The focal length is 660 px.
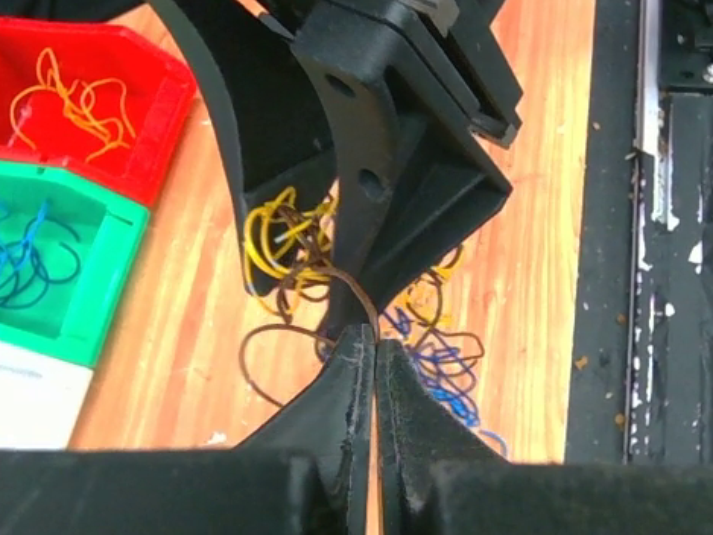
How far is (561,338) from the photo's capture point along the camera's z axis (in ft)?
1.403

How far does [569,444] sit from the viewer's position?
408 mm

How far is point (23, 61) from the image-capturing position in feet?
1.789

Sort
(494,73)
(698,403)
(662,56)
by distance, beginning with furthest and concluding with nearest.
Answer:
1. (662,56)
2. (698,403)
3. (494,73)

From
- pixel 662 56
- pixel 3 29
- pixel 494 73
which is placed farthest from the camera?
pixel 3 29

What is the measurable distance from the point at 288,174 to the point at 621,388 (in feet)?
0.978

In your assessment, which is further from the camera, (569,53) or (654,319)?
(569,53)

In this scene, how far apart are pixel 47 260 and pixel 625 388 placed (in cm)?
43.1

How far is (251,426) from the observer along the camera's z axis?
44.5cm

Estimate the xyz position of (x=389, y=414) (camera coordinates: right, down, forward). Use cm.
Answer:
(0.5, 2.1, 9.6)

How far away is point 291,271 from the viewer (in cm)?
22.6

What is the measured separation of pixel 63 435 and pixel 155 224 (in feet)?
0.553

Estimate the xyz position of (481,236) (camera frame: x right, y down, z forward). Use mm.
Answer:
(89, -22, 463)

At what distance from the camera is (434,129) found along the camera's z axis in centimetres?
16.6

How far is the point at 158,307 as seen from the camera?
48.9cm

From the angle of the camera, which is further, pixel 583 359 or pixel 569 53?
pixel 569 53

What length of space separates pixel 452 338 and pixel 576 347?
0.269ft

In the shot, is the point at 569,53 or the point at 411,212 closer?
the point at 411,212

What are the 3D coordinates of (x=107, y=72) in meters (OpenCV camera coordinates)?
(-0.200, -0.157, 0.532)

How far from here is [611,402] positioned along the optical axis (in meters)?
0.413

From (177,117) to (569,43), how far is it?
12.24 inches

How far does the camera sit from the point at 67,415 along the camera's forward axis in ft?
1.436
